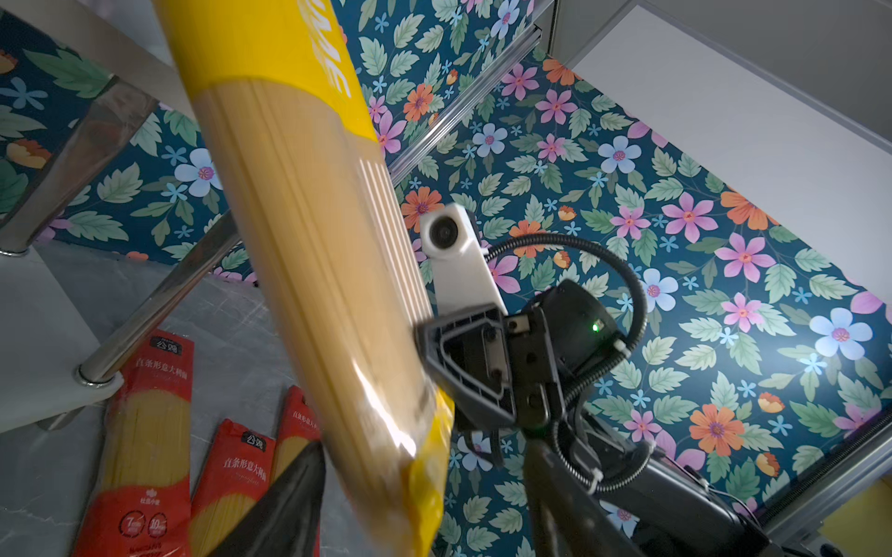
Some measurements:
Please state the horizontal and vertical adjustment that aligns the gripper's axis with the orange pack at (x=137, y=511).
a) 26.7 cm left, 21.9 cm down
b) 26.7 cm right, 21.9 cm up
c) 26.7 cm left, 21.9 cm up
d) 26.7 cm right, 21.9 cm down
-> a)
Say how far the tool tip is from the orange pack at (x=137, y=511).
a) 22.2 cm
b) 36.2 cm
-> b)
